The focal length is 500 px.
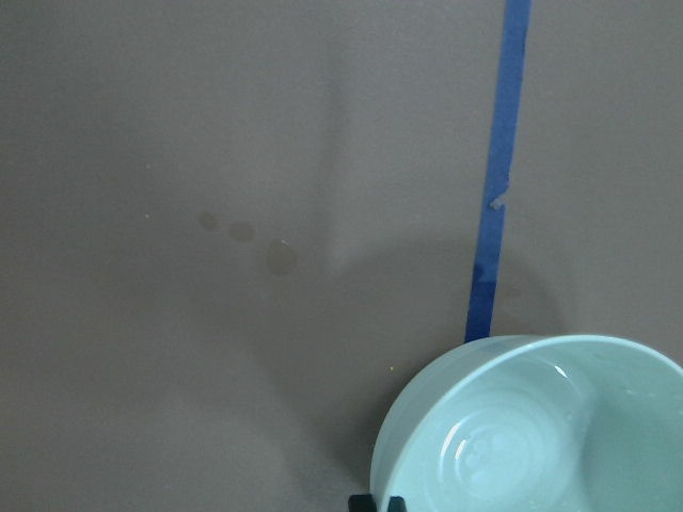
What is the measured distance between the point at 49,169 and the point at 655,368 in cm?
20.9

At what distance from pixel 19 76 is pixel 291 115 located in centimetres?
8.4

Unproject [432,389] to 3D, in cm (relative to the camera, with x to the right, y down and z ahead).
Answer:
(3.2, 4.6, 17.2)

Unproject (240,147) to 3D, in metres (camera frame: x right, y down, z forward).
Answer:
(-0.034, -0.037, 0.166)

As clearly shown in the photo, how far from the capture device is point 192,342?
17.3cm

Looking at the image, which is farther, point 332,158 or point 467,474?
point 467,474

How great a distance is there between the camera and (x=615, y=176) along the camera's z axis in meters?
0.193

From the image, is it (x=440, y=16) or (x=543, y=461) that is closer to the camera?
(x=440, y=16)

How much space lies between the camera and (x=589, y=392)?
19.2 centimetres

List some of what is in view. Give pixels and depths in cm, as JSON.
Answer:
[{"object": "bowl", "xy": [534, 427], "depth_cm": 19.7}]

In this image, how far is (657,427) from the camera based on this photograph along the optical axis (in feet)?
0.569

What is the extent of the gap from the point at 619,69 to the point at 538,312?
9.7 cm

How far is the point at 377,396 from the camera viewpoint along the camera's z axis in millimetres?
189

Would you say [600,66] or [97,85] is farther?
[600,66]

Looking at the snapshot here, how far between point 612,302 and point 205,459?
0.171 m

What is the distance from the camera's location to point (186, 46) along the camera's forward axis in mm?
158

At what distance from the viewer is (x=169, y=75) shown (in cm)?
15.8

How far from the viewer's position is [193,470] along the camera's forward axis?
0.592 ft
